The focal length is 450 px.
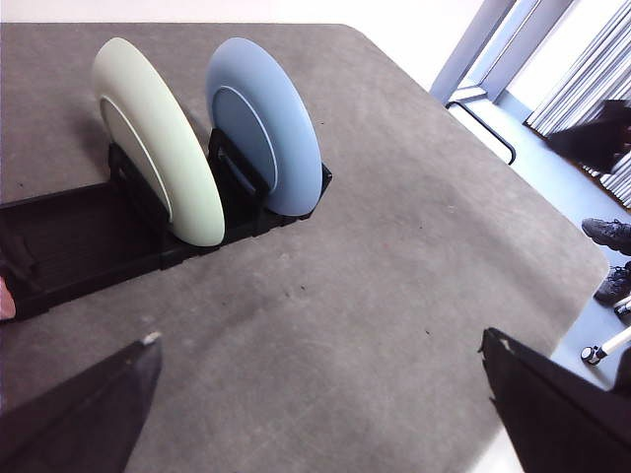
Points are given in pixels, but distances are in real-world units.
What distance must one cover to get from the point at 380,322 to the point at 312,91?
481 millimetres

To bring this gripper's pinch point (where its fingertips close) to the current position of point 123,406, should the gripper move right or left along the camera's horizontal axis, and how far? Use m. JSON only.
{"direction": "left", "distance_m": 0.047}

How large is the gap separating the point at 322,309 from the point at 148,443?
219 millimetres

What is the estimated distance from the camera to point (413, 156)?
81.7 centimetres

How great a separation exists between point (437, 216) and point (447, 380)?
293 millimetres

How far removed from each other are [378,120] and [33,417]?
824mm

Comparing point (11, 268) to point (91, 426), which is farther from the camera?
point (11, 268)

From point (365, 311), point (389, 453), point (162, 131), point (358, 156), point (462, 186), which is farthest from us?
point (462, 186)

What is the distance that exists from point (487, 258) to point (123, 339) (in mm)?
535

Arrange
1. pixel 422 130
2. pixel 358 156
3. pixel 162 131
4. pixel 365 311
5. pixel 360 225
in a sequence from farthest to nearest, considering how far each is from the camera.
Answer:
pixel 422 130 → pixel 358 156 → pixel 360 225 → pixel 365 311 → pixel 162 131

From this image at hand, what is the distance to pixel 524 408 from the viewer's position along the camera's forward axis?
0.100 m

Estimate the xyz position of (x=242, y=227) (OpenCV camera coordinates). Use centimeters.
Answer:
(-9.3, -1.1, 51.3)

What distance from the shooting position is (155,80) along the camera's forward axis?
33.0 centimetres

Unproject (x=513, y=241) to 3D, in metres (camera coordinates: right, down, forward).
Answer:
(0.324, 0.009, 0.765)

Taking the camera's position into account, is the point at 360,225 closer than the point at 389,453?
No

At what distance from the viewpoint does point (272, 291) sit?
1.625ft

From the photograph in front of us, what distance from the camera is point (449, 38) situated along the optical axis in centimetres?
156.0

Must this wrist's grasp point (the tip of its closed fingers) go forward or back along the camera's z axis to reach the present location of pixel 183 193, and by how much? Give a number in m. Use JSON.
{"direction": "forward", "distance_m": 0.234}

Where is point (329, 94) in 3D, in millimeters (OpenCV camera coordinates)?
(12, -268, 840)

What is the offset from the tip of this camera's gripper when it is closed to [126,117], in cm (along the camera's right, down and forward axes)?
(-15.4, -12.2, 22.6)

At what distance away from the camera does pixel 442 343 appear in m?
0.548

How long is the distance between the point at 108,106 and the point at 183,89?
0.314m

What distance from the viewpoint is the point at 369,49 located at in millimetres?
1050

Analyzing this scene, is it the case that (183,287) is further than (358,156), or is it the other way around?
(358,156)

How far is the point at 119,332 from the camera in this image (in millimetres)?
402

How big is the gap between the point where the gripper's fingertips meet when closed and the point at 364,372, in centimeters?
37.0

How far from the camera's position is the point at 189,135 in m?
0.335
